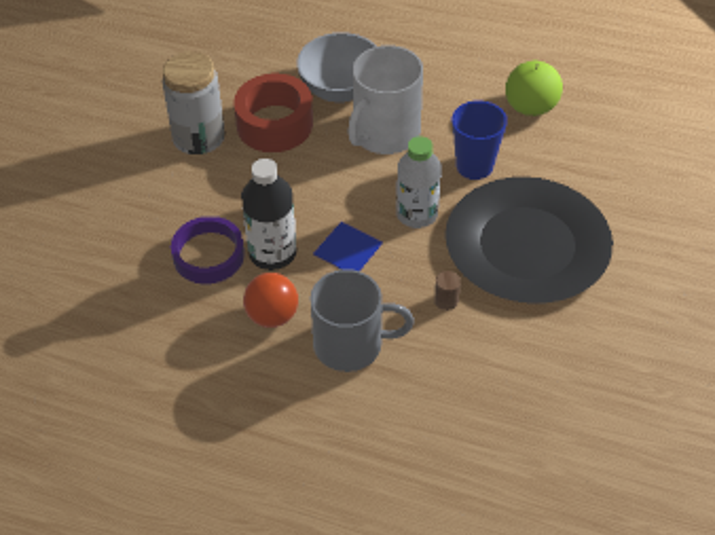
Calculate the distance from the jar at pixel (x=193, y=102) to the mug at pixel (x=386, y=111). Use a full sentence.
The segment joining the jar at pixel (x=193, y=102) and the mug at pixel (x=386, y=111) has a length of 0.8 ft.

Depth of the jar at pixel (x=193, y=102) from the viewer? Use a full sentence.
The camera's distance to the jar at pixel (x=193, y=102) comes out to 5.1 ft.

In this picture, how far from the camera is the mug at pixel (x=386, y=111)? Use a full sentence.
In this image, the depth of the mug at pixel (x=386, y=111) is roughly 5.2 ft.

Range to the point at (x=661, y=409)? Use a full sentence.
The estimated depth of the point at (x=661, y=409) from the camera is 4.6 ft.

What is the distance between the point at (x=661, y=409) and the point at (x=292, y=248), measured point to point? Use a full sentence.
The distance of the point at (x=661, y=409) from the point at (x=292, y=248) is about 1.6 ft.

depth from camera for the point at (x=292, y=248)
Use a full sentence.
As far as I can tell, the point at (x=292, y=248) is 4.9 ft from the camera.

